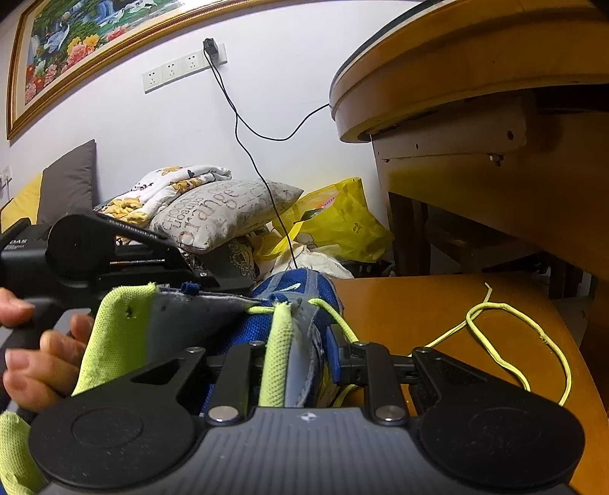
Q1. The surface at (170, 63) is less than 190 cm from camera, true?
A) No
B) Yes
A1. B

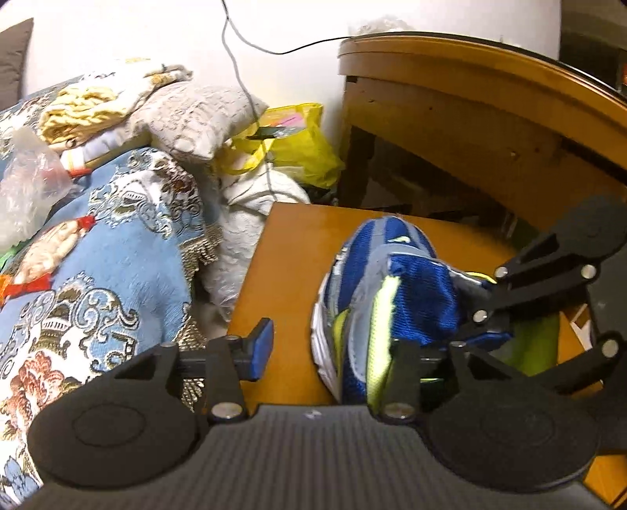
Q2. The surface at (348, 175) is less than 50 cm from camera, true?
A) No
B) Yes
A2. A

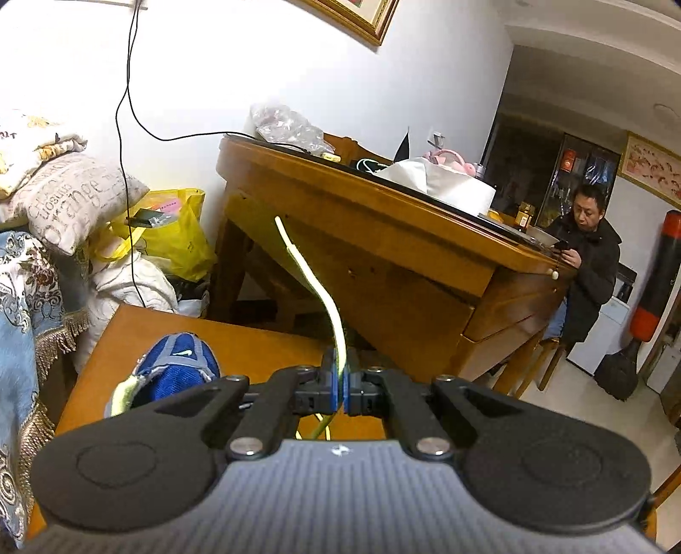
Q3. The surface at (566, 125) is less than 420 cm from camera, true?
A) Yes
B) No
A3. A

